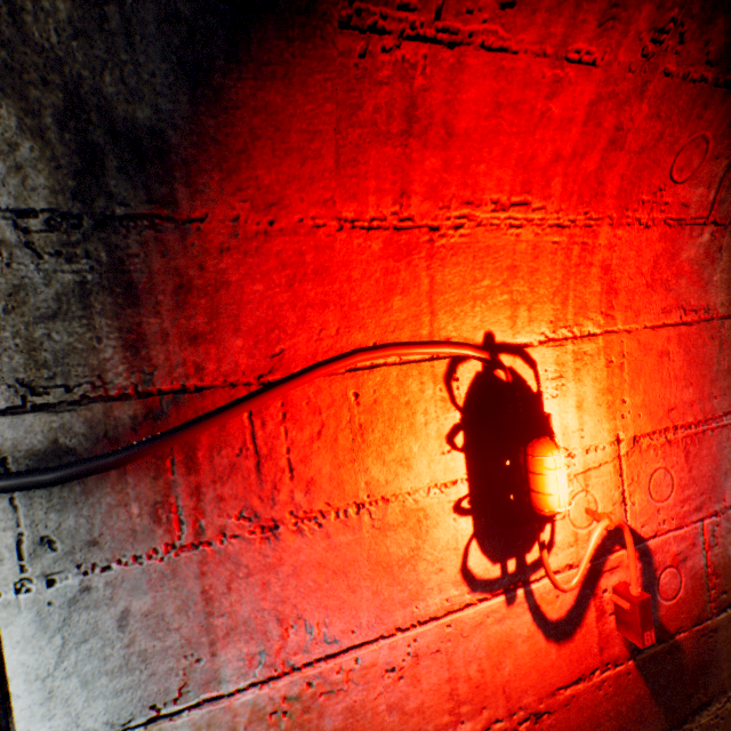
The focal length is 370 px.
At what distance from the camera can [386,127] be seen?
0.72 m

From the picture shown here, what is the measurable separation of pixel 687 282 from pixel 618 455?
0.60 m

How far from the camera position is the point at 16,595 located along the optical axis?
0.68 m

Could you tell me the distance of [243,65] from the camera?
0.60m

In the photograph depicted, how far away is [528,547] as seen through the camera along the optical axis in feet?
3.37

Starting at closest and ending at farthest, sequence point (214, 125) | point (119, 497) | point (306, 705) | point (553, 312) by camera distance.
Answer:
point (214, 125) → point (119, 497) → point (306, 705) → point (553, 312)

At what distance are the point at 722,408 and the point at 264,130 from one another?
166 centimetres

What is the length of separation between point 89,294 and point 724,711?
7.48 feet

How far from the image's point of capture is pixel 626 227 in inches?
40.4

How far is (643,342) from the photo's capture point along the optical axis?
115cm

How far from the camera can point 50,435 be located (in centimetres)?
69

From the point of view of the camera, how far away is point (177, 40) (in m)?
0.56

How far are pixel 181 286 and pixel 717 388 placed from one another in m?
1.70

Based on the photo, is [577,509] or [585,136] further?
[577,509]

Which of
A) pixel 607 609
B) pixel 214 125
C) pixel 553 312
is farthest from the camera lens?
pixel 607 609

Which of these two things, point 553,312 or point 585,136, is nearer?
point 585,136

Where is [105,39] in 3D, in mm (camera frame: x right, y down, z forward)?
(-378, -475, 532)

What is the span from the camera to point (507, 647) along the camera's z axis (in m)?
1.01

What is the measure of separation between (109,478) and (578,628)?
131 cm

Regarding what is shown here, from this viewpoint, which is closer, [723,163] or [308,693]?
[308,693]

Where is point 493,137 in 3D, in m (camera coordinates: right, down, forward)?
(0.28, -0.49, 0.79)

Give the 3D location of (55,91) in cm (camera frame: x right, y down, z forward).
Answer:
(-47, -41, 55)

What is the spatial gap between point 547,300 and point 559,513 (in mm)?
577
